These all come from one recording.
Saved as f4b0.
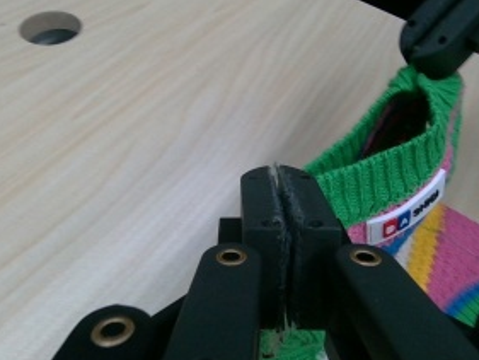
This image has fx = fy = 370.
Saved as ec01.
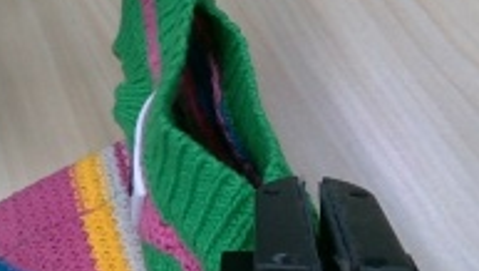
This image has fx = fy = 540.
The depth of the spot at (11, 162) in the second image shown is 26.8 centimeters.
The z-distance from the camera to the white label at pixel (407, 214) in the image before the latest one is 14.0 centimeters.
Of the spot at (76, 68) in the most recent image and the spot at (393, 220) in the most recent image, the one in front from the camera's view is the spot at (393, 220) in the most recent image.
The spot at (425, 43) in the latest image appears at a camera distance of 26.3 centimeters.
